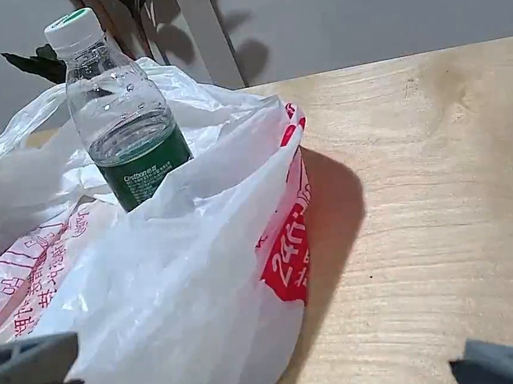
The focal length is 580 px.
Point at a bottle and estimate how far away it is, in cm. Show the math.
Location: (131, 136)
Opposite edges: (76, 126), (150, 81)
Size in pixels = √((150 - 76)² + (126 - 81)²) = 87 px
Physical size ≈ 5.3 cm
Depth = focal length · physical size / size in pixels = 580 · 5.3 / 87 = 35.3 cm
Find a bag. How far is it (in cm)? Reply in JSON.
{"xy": [184, 295], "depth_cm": 27.9}
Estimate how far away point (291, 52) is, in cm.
185.6
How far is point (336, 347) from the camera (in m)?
0.306
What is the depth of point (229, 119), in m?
0.490
